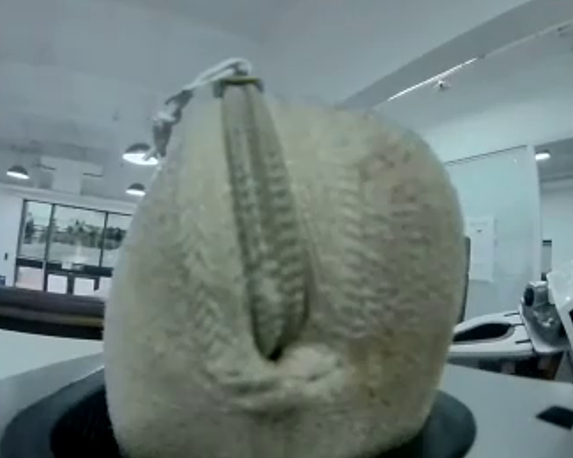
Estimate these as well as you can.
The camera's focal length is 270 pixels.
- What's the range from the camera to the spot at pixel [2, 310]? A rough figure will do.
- Approximately 1 ft
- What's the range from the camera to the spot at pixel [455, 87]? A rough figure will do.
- Approximately 8 ft
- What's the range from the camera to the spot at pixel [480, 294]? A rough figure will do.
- Approximately 8 ft
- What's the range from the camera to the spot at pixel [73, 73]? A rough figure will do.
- Approximately 8 ft
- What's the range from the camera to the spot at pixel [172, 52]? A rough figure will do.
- Approximately 9 ft
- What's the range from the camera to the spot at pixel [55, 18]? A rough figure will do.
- Approximately 6 ft
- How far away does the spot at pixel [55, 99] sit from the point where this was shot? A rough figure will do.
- Approximately 10 ft
